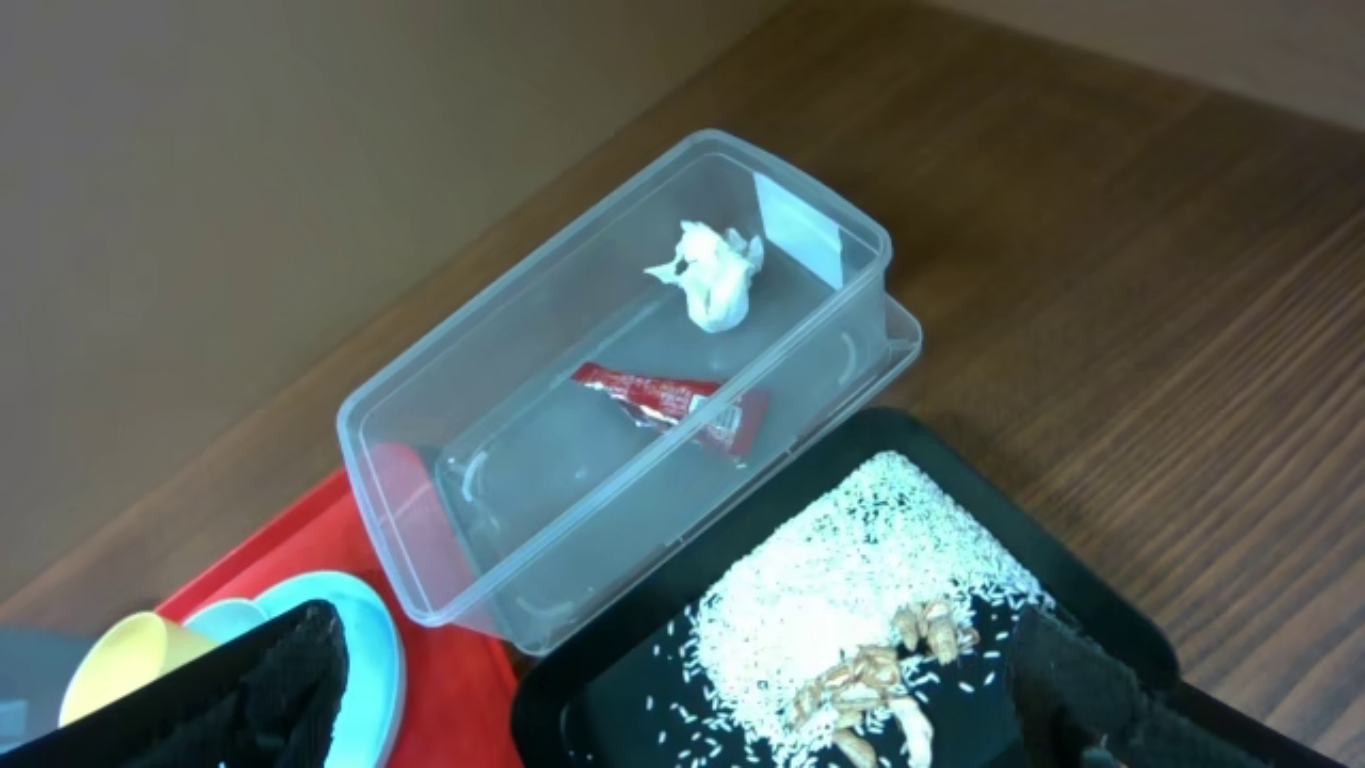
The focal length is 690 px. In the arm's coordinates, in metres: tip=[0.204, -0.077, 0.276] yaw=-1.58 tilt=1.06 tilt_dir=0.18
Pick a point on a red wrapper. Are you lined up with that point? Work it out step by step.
Red wrapper: pixel (655, 397)
Going straight down, the gripper lands: below the picture
Error right in the picture ≈ -0.106 m
Error up in the picture ≈ 0.226 m
Picture right, in the arm's axes = (cos(yaw), sin(yaw)) = (cos(-1.58), sin(-1.58)) = (-0.009, -1.000)
Picture up, in the arm's axes = (-sin(yaw), cos(yaw)) = (1.000, -0.009)
Move = error right × picture right + error up × picture up = -0.106 × (-0.009, -1.000) + 0.226 × (1.000, -0.009) = (0.227, 0.104) m
New position = tip + move = (0.204, -0.077) + (0.227, 0.104) = (0.431, 0.027) m
Length of the move = √(0.227² + 0.104²) = 0.250 m
Lined up (within 0.02 m)? 0.250 ≥ 0.02, so no
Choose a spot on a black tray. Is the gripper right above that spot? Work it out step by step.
Black tray: pixel (585, 724)
Going straight down, the gripper lands: below the picture
Error right in the picture ≈ -0.150 m
Error up in the picture ≈ 0.035 m
Picture right, in the arm's axes = (cos(yaw), sin(yaw)) = (cos(-1.58), sin(-1.58)) = (-0.009, -1.000)
Picture up, in the arm's axes = (-sin(yaw), cos(yaw)) = (1.000, -0.009)
Move = error right × picture right + error up × picture up = -0.150 × (-0.009, -1.000) + 0.035 × (1.000, -0.009) = (0.036, 0.150) m
New position = tip + move = (0.204, -0.077) + (0.036, 0.150) = (0.240, 0.073) m
Length of the move = √(0.036² + 0.150²) = 0.154 m
Lined up (within 0.02 m)? 0.154 ≥ 0.02, so no
